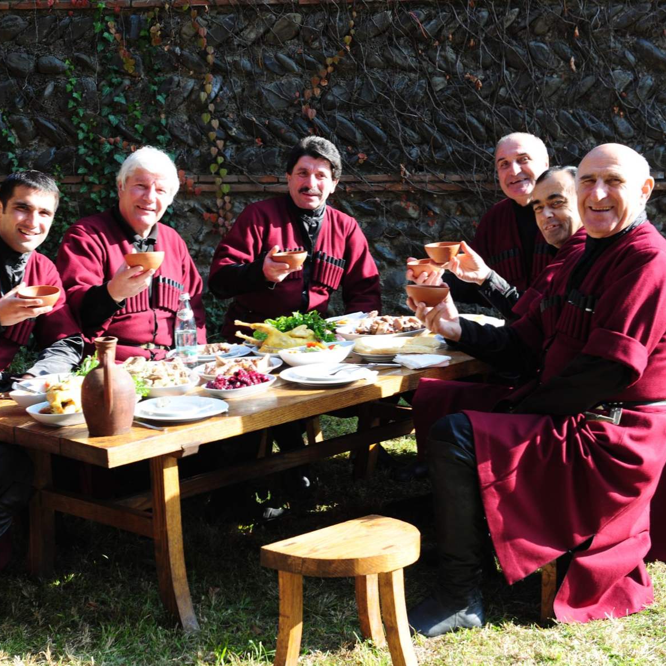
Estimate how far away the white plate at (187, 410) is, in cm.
358.2
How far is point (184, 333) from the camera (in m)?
4.598
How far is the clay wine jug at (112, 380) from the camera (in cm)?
329.1
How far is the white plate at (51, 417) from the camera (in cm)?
345.9
